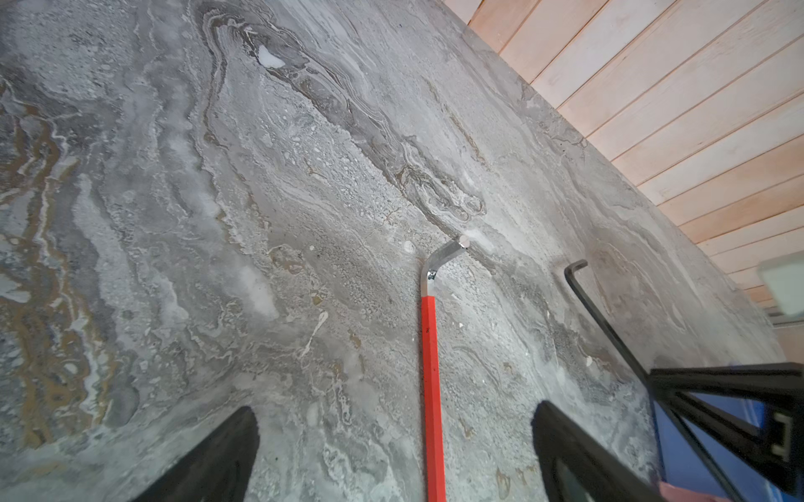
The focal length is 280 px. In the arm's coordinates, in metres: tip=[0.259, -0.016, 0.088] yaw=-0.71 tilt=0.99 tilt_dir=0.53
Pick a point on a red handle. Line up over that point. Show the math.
Red handle: at (428, 347)
Spot straight below the gripper: (328, 413)
Error right in the image: about 0.062 m
Error up in the image: about 0.036 m
Image right, in the arm's axes = (cos(yaw), sin(yaw)) = (cos(-0.71), sin(-0.71)) = (0.758, -0.652)
Image up, in the arm's axes = (-sin(yaw), cos(yaw)) = (0.652, 0.758)
Move = error right * image right + error up * image up = 0.062 * (0.758, -0.652) + 0.036 * (0.652, 0.758) = (0.070, -0.013) m
Goal = tip + move = (0.259, -0.016) + (0.070, -0.013) = (0.329, -0.029) m
Distance to move = sqrt(0.070^2 + (-0.013)^2) = 0.071 m
Lined up before the move (within 0.02 m)? 0.071 >= 0.02, so no
